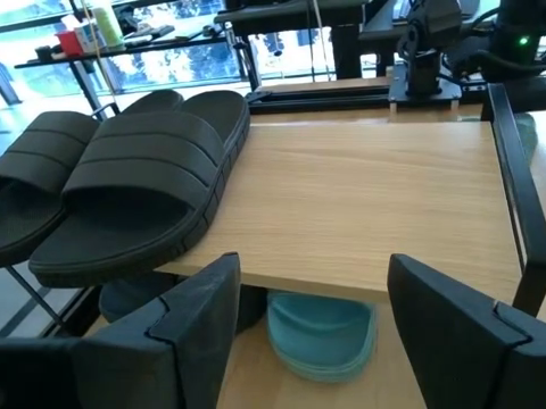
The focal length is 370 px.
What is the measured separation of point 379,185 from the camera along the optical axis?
0.264 metres

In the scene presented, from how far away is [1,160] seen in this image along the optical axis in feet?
0.951

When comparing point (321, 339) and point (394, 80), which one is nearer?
point (321, 339)

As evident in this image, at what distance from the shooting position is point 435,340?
0.078 meters

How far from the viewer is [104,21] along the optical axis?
6.946 feet

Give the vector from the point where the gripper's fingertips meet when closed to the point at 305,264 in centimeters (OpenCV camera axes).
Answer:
(0.6, 1.5, 10.6)

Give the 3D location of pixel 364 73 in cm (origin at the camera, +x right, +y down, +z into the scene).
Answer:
(26.2, -37.4, 104.4)

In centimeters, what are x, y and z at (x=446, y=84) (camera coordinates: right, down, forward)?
(31.7, -21.9, 66.2)

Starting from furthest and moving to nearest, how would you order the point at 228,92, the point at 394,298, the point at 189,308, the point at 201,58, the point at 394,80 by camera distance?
the point at 201,58 → the point at 394,80 → the point at 228,92 → the point at 394,298 → the point at 189,308

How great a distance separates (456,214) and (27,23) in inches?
181.68

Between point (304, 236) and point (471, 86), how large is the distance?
0.580 metres

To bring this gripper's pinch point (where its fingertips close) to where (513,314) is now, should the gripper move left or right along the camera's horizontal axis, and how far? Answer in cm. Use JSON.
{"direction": "right", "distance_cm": 3.2}

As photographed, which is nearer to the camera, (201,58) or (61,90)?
(201,58)

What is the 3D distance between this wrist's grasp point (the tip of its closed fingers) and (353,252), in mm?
112

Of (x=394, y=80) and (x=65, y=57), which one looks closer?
(x=394, y=80)

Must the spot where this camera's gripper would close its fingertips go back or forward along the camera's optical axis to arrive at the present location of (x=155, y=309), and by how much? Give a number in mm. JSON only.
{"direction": "back", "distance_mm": 38}

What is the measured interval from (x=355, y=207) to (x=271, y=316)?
144mm

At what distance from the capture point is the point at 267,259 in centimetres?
22.3

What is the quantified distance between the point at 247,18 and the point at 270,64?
1897 millimetres

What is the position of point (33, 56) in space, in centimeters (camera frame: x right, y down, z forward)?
(-155.1, -96.2, 241.6)

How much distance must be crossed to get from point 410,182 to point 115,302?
308 mm

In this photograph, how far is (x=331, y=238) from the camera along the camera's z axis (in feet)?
0.752

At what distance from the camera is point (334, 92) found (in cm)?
76.5

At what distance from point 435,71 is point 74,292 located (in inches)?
25.37

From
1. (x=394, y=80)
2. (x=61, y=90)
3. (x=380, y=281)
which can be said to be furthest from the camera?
(x=61, y=90)

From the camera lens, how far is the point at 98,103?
2.807m

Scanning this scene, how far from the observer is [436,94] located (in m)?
0.656
